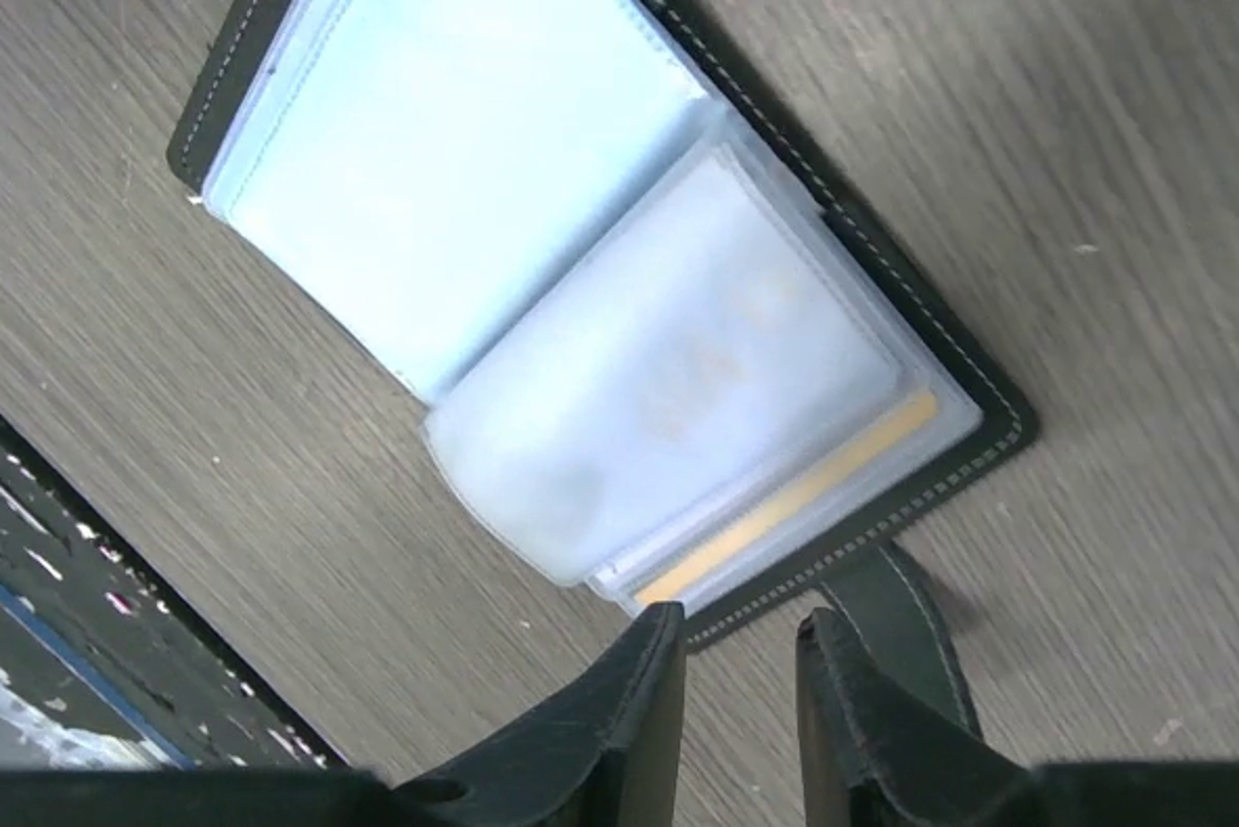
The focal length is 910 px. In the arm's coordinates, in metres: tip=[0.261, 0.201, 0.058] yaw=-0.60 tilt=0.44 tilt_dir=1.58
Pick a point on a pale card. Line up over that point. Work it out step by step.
Pale card: pixel (685, 390)
Where the gripper would land: (787, 511)
Offset right in the image ≈ -0.020 m
Offset up in the image ≈ 0.025 m
Image right, in the arm's axes = (cos(yaw), sin(yaw)) = (cos(-0.60), sin(-0.60)) = (0.825, -0.565)
Image up, in the arm's axes = (-sin(yaw), cos(yaw)) = (0.565, 0.825)
Move = offset right × image right + offset up × image up = -0.020 × (0.825, -0.565) + 0.025 × (0.565, 0.825) = (-0.002, 0.032) m
Goal = tip + move = (0.261, 0.201) + (-0.002, 0.032) = (0.259, 0.233) m
Distance to move = √((-0.002)² + 0.032²) = 0.032 m
Already lined up (within 0.02 m)? 0.032 ≥ 0.02, so no
